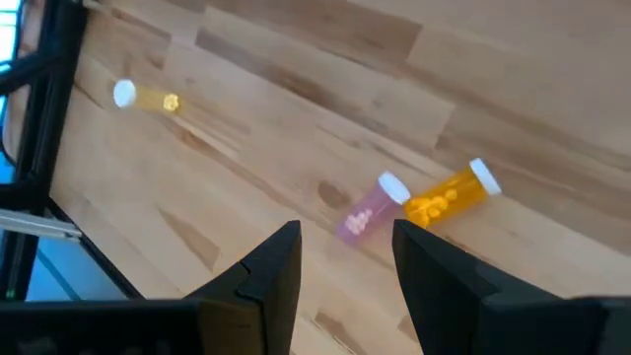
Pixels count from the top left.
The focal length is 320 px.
Sliding the yellow bottle at pixel x=471, y=185 straight sideways out of the frame, which way is the longer trip, left or right?
Answer: Left
If the yellow bottle at pixel x=471, y=185 and the pink bottle at pixel x=376, y=210 traded places in a tray, with the pink bottle at pixel x=376, y=210 moving to where the yellow bottle at pixel x=471, y=185 is, which way in the image would the pink bottle at pixel x=376, y=210 move, left or right?
Answer: Right
Scanning the image left to right, which of the white ribbed cap at pixel x=123, y=88 or the pink bottle at pixel x=376, y=210 would the arm reach last?
Answer: The pink bottle
